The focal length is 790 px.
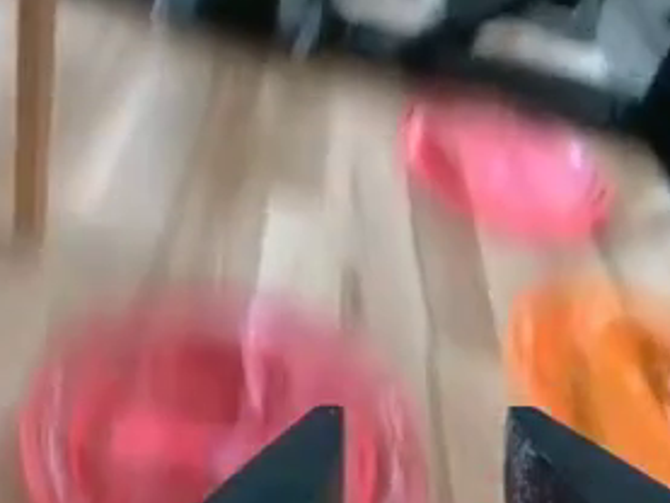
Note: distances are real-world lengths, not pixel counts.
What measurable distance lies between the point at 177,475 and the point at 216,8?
1.359ft

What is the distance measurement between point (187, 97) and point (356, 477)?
0.995ft

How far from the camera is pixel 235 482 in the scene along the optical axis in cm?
7.8

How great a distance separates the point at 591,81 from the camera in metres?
0.676

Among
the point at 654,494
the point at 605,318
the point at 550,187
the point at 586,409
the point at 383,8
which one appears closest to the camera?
the point at 654,494

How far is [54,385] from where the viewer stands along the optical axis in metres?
0.320

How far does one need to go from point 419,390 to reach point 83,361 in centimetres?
15.5

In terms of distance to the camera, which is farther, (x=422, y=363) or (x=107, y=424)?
(x=422, y=363)

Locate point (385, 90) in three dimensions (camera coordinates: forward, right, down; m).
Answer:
(0.619, 0.040, -0.124)

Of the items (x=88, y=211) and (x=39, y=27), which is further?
(x=88, y=211)

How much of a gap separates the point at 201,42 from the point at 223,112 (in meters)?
0.099

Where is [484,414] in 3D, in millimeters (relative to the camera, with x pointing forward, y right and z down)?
(373, 73, 79)

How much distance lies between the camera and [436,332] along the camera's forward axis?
411 millimetres

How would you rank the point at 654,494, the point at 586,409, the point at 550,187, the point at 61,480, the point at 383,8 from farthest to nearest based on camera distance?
the point at 383,8, the point at 550,187, the point at 586,409, the point at 61,480, the point at 654,494

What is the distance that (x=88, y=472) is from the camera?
0.293 m

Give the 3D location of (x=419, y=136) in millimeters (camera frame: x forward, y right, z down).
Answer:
(573, 62, -82)

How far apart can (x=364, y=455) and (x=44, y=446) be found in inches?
5.09

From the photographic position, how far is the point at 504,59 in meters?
0.663

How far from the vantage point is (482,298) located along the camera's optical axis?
0.444m

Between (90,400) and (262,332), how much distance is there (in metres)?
0.089

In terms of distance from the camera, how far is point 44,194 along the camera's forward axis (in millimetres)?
376

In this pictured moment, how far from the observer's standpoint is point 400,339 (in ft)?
1.311

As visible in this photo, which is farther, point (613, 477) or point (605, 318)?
point (605, 318)
